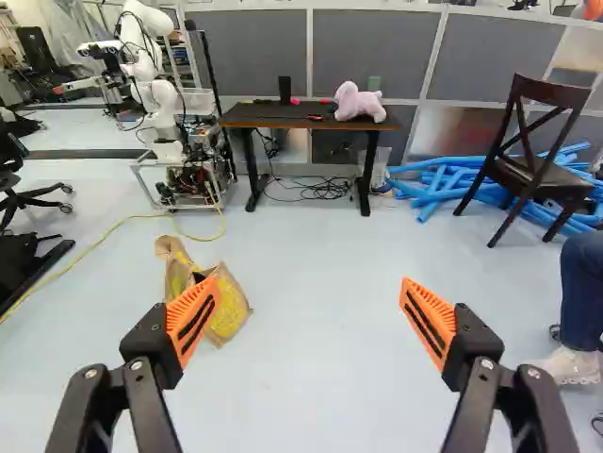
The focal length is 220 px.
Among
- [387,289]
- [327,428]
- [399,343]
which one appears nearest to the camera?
[327,428]

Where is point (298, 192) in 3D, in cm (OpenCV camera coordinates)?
(-11.0, -36.4, 192.4)

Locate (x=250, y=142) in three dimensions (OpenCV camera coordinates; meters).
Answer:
(-0.423, -0.644, 1.566)

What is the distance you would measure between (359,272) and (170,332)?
123.4cm

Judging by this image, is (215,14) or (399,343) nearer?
(399,343)

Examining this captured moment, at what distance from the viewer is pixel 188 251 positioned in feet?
4.56

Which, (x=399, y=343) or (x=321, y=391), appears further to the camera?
(x=399, y=343)

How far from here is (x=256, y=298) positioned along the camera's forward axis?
1155 mm

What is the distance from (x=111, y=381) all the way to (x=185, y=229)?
163.7cm

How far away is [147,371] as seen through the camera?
102 mm

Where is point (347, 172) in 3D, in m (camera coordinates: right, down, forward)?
(0.332, -0.584, 2.079)

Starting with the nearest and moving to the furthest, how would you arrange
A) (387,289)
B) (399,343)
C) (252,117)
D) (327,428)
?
1. (327,428)
2. (399,343)
3. (387,289)
4. (252,117)

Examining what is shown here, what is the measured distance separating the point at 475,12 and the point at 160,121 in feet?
6.67

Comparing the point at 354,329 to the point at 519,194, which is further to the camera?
the point at 519,194

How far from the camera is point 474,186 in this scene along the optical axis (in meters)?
1.52

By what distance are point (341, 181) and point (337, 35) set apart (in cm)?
103.1

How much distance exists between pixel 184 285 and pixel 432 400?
1.12m

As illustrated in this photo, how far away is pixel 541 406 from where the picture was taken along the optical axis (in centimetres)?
8.6

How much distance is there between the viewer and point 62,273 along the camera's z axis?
1.26m

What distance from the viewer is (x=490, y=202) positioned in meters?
1.78

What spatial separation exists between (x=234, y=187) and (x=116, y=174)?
4.108 feet

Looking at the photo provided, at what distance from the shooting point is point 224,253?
1.38 meters

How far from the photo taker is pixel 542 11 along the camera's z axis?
4.362 ft
